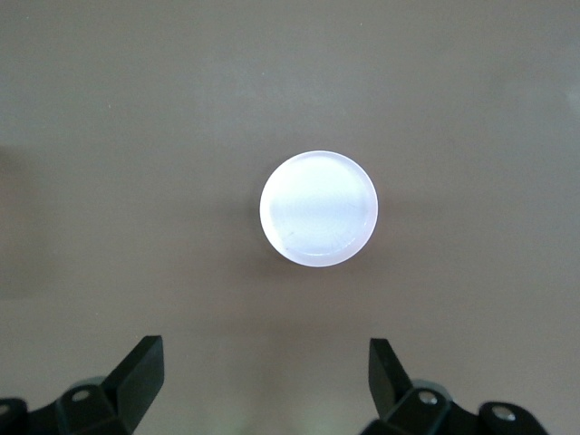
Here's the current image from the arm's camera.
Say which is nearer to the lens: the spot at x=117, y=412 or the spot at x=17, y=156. the spot at x=117, y=412
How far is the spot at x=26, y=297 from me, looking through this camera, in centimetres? approximately 59.8 cm
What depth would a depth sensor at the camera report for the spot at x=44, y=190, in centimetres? approximately 56.2 cm
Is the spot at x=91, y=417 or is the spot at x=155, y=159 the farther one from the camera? the spot at x=155, y=159
